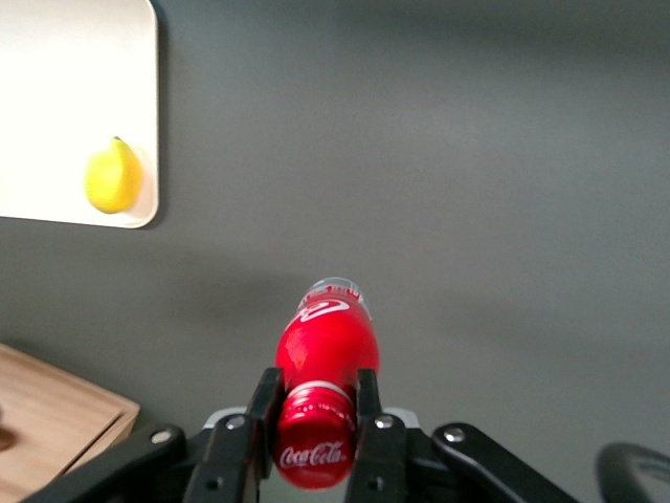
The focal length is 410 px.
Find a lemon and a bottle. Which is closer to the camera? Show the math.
Lemon: at (112, 182), depth ≈ 43.3 cm
Bottle: at (327, 343), depth ≈ 16.2 cm
Comparison: 16.2 < 43.3
Closer to the camera: bottle
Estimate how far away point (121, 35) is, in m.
0.442
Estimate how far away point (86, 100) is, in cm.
45.8
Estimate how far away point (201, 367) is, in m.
0.525
